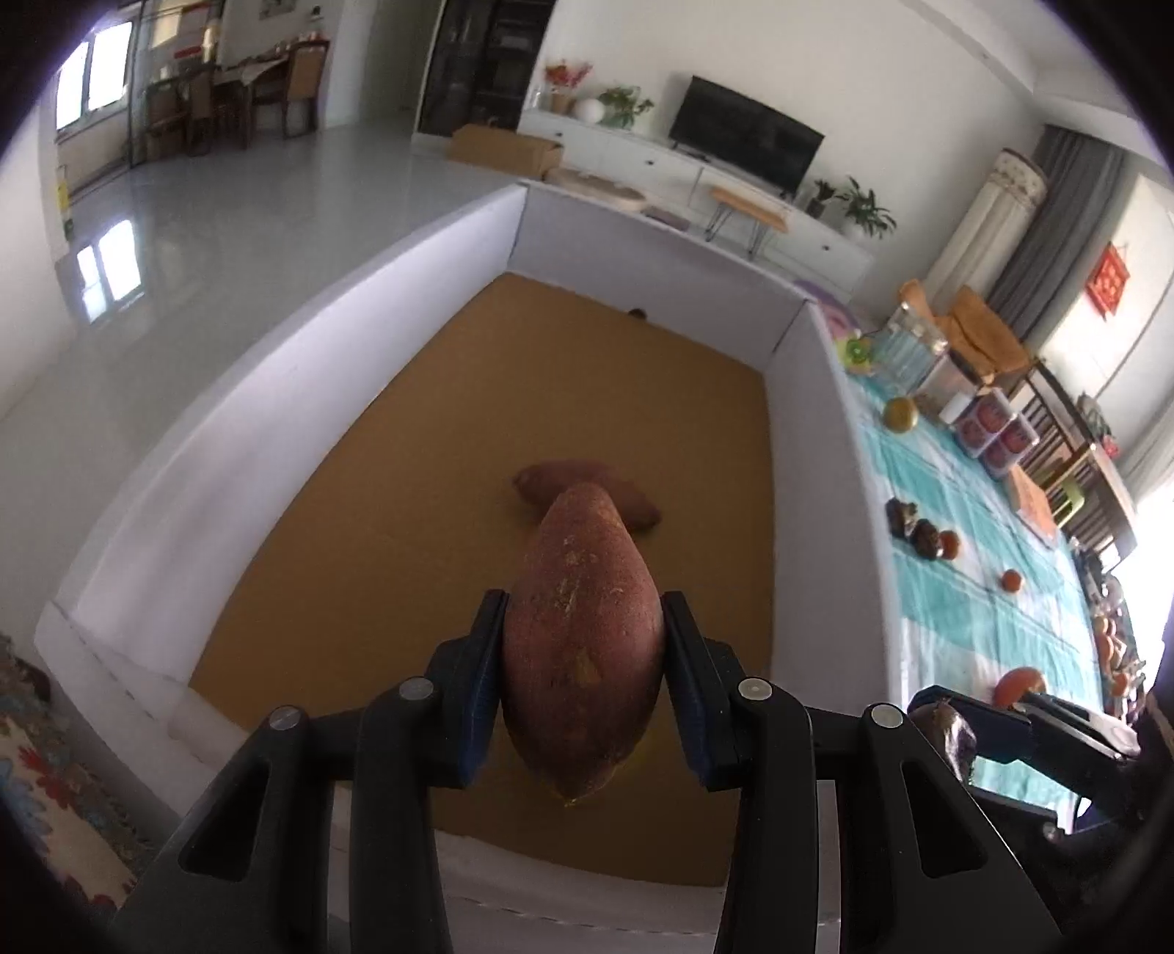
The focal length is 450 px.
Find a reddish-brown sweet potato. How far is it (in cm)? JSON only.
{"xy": [580, 646], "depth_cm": 8.3}
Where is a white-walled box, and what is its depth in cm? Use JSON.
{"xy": [830, 412], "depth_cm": 26.6}
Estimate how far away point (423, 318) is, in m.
0.284
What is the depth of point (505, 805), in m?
0.156
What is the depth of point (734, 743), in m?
0.065
